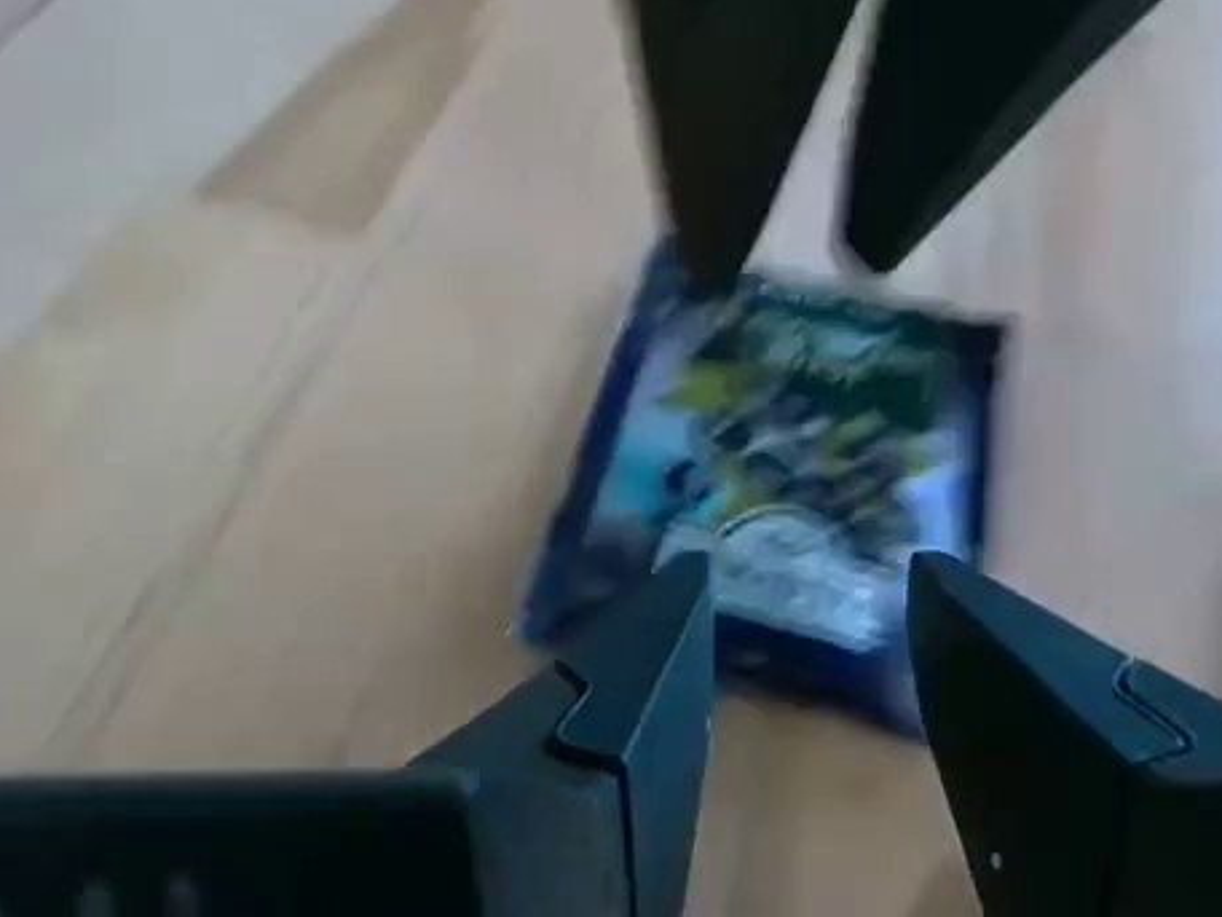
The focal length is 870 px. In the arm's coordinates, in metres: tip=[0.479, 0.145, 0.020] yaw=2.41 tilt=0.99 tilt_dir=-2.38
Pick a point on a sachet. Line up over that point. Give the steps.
Sachet: pixel (767, 475)
Spot straight below the gripper: (799, 646)
Error right in the picture ~ -0.004 m
Error up in the picture ~ 0.027 m
Picture right, in the arm's axes = (cos(yaw), sin(yaw)) = (cos(2.41), sin(2.41)) = (-0.744, 0.668)
Picture up, in the arm's axes = (-sin(yaw), cos(yaw)) = (-0.668, -0.744)
Move = error right * picture right + error up * picture up = -0.004 * (-0.744, 0.668) + 0.027 * (-0.668, -0.744) = (-0.015, -0.023) m
Goal = tip + move = (0.479, 0.145) + (-0.015, -0.023) = (0.464, 0.122) m
Distance to move = sqrt((-0.015)**2 + (-0.023)**2) = 0.027 m
Lined up already (within 0.02 m)? 0.027 >= 0.02, so no
